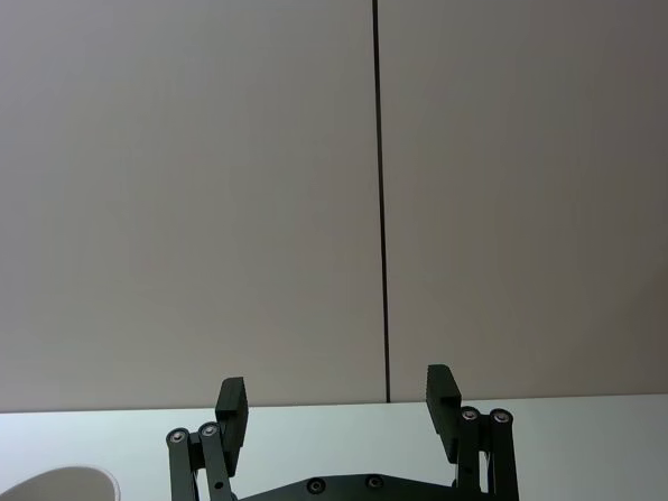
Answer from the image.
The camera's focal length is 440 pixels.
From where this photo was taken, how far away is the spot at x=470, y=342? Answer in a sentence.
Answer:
The spot at x=470, y=342 is at a depth of 47.3 centimetres.
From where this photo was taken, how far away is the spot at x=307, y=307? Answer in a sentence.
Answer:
The spot at x=307, y=307 is at a depth of 46.7 centimetres.
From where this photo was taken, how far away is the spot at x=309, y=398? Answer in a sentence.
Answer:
The spot at x=309, y=398 is at a depth of 50.7 centimetres.
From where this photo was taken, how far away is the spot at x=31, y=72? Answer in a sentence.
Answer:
The spot at x=31, y=72 is at a depth of 39.7 centimetres.
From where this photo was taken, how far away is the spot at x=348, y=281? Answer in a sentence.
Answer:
The spot at x=348, y=281 is at a depth of 45.5 centimetres.
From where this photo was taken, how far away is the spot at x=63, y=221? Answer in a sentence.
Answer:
The spot at x=63, y=221 is at a depth of 44.5 centimetres.
